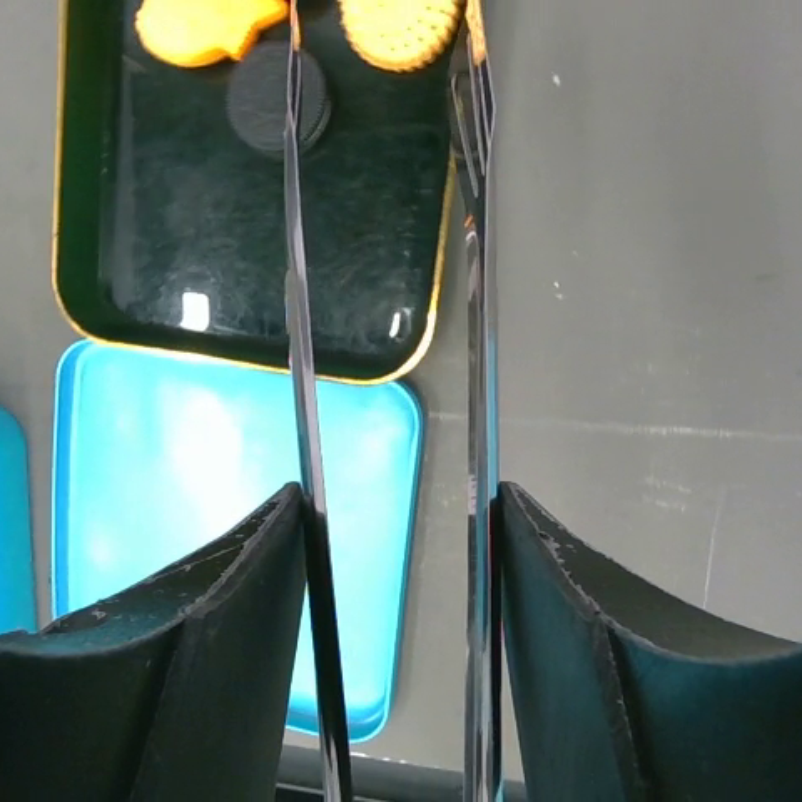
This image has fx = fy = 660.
Input: Placing a thin print of this photo face up on a lightbox and looking down, which side would the irregular orange cookie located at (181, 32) appear on: right or left?
Output: left
Input: Which half, bottom or top, does the irregular orange cookie occupy after the frame is given a three-quarter turn anticlockwise?
Output: top
